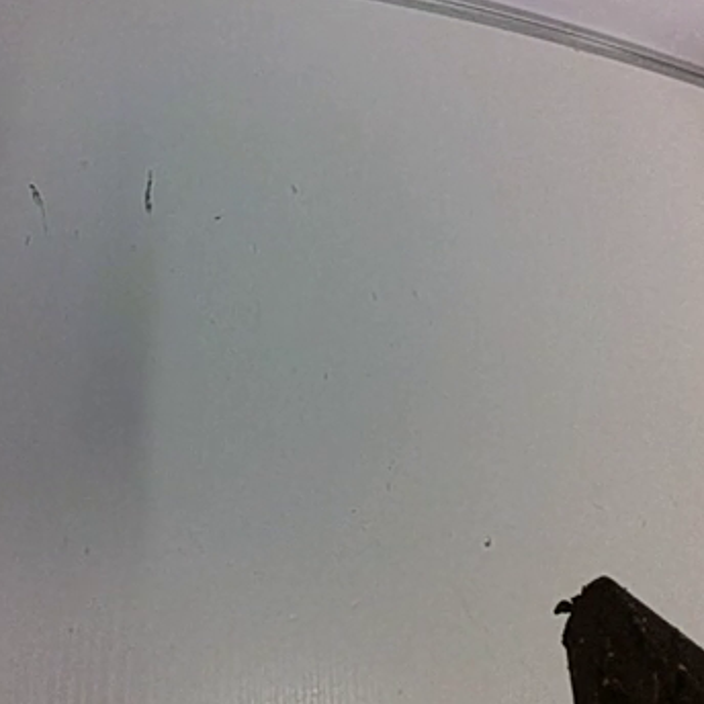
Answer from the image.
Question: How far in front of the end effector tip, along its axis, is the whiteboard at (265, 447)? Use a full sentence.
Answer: Along where the gripper points, the separation between its tips and the whiteboard at (265, 447) is 20.3 cm.

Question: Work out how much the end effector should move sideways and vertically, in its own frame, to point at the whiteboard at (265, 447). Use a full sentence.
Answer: In the gripper's frame, pointing the fingers straight at the whiteboard at (265, 447) calls for a shift of 0.7 cm left and 13.6 cm down.

